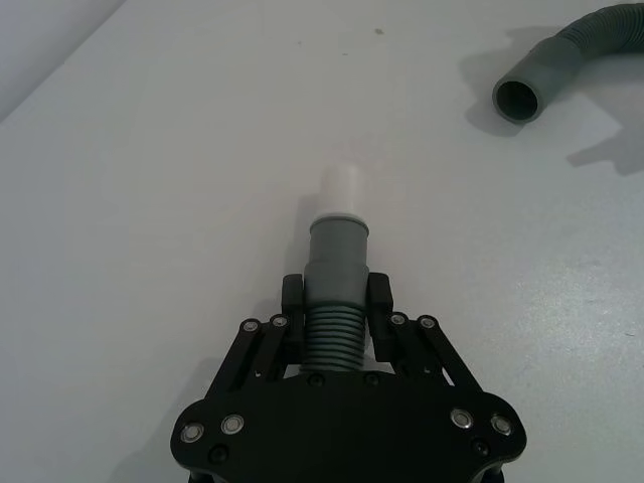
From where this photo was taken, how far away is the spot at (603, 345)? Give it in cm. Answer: 16.0 cm
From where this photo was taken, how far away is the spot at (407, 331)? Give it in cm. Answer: 14.3 cm
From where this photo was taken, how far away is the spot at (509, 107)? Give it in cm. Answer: 22.4 cm
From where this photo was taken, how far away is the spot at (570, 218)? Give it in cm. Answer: 19.4 cm
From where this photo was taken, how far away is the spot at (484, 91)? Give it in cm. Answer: 24.4 cm
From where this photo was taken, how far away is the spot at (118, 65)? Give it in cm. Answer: 26.3 cm
